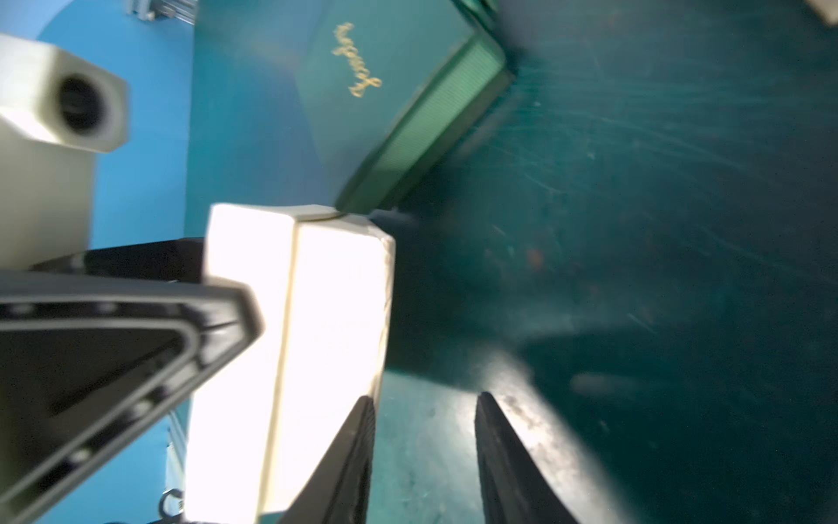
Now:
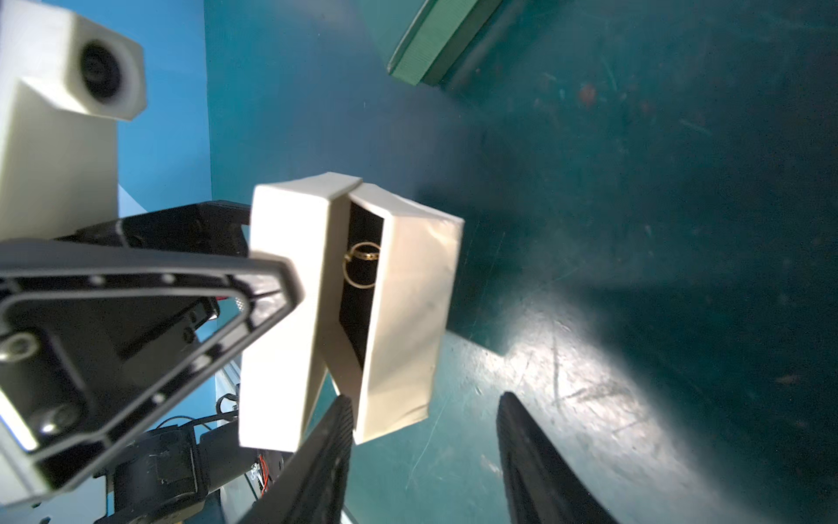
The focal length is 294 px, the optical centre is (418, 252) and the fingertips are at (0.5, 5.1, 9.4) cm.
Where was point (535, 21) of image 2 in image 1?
[483, 171]
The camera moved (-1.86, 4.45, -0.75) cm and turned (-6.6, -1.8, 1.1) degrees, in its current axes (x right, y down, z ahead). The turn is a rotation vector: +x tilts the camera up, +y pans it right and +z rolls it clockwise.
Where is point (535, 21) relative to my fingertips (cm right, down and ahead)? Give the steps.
Same point in image 1: (483, 171)
Lens distortion: small, but non-square pixels can throw off triangulation
Estimated depth: about 12.2 cm
Right of the camera: about 4.9 cm
Down from the camera: about -8.9 cm
From the fingertips = (right, down, depth) - fingertips = (4.9, -8.9, 12.2) - (0.5, 5.1, 9.4) = (4.4, -14.0, 2.8) cm
Is that point where the fingertips would close? no
